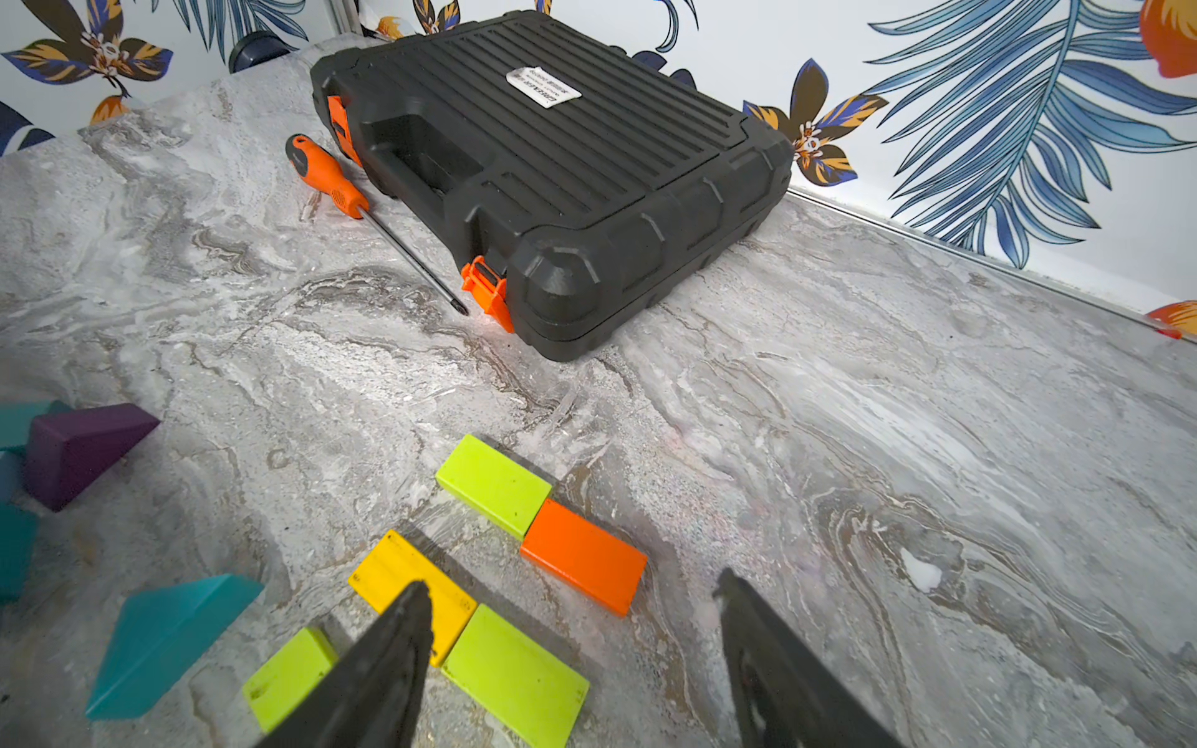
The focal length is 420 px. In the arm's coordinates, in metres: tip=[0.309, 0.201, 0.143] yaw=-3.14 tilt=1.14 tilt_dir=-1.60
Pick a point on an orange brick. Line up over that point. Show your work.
Orange brick: at (583, 563)
Going straight down, the gripper lands at: (562, 664)
Offset right in the image ≈ 0.009 m
Offset up in the image ≈ 0.040 m
Image right, in the arm's axes = (cos(yaw), sin(yaw)) = (cos(-3.14), sin(-3.14)) = (-1.000, -0.002)
Image up, in the arm's axes = (-sin(yaw), cos(yaw)) = (0.002, -1.000)
Move = offset right * image right + offset up * image up = 0.009 * (-1.000, -0.002) + 0.040 * (0.002, -1.000) = (-0.009, -0.040) m
Goal = tip + move = (0.309, 0.201) + (-0.009, -0.040) = (0.300, 0.161) m
Length of the move = sqrt((-0.009)^2 + (-0.040)^2) = 0.041 m
Lined up already (within 0.02 m)? 0.041 >= 0.02, so no
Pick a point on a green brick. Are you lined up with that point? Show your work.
Green brick: at (516, 673)
Going straight down, the gripper lands at: (562, 664)
Offset right in the image ≈ -0.020 m
Offset up in the image ≈ -0.004 m
Image right, in the arm's axes = (cos(yaw), sin(yaw)) = (cos(-3.14), sin(-3.14)) = (-1.000, -0.002)
Image up, in the arm's axes = (-sin(yaw), cos(yaw)) = (0.002, -1.000)
Move = offset right * image right + offset up * image up = -0.020 * (-1.000, -0.002) + (-0.004) * (0.002, -1.000) = (0.020, 0.004) m
Goal = tip + move = (0.309, 0.201) + (0.020, 0.004) = (0.329, 0.205) m
Length of the move = sqrt(0.020^2 + 0.004^2) = 0.02040 m
Lined up (within 0.02 m)? 0.02040 >= 0.02, so no
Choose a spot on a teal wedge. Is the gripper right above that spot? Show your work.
Teal wedge: at (168, 641)
Going straight down, the gripper lands at: (562, 664)
Offset right in the image ≈ -0.167 m
Offset up in the image ≈ 0.003 m
Image right, in the arm's axes = (cos(yaw), sin(yaw)) = (cos(-3.14), sin(-3.14)) = (-1.000, -0.002)
Image up, in the arm's axes = (-sin(yaw), cos(yaw)) = (0.002, -1.000)
Move = offset right * image right + offset up * image up = -0.167 * (-1.000, -0.002) + 0.003 * (0.002, -1.000) = (0.167, -0.003) m
Goal = tip + move = (0.309, 0.201) + (0.167, -0.003) = (0.476, 0.198) m
Length of the move = sqrt(0.167^2 + (-0.003)^2) = 0.167 m
Lined up (within 0.02 m)? 0.167 >= 0.02, so no
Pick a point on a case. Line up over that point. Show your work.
Case: at (550, 169)
Going straight down, the gripper lands at: (562, 664)
Offset right in the image ≈ -0.021 m
Offset up in the image ≈ 0.275 m
Image right, in the arm's axes = (cos(yaw), sin(yaw)) = (cos(-3.14), sin(-3.14)) = (-1.000, -0.002)
Image up, in the arm's axes = (-sin(yaw), cos(yaw)) = (0.002, -1.000)
Move = offset right * image right + offset up * image up = -0.021 * (-1.000, -0.002) + 0.275 * (0.002, -1.000) = (0.022, -0.275) m
Goal = tip + move = (0.309, 0.201) + (0.022, -0.275) = (0.331, -0.074) m
Length of the move = sqrt(0.022^2 + (-0.275)^2) = 0.276 m
Lined up already (within 0.02 m)? 0.276 >= 0.02, so no
